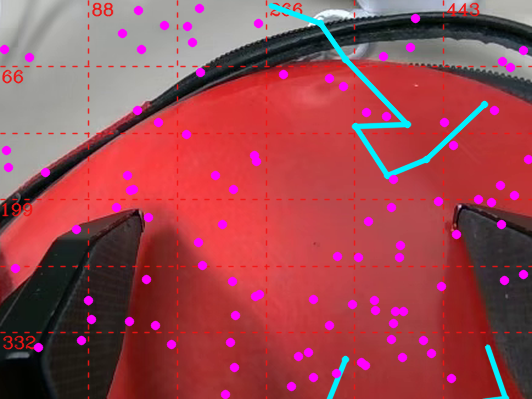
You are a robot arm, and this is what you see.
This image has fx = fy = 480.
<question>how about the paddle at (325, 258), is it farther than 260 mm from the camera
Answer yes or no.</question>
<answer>no</answer>
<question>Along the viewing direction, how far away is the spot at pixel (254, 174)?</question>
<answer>around 114 mm</answer>
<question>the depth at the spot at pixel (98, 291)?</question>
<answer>around 78 mm</answer>
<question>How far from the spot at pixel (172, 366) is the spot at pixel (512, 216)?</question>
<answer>around 71 mm</answer>
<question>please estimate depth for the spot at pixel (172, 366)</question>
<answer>around 95 mm</answer>
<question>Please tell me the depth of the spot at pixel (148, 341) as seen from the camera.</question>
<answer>around 96 mm</answer>
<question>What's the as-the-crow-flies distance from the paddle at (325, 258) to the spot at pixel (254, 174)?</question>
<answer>around 26 mm</answer>
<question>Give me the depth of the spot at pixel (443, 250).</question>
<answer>around 105 mm</answer>
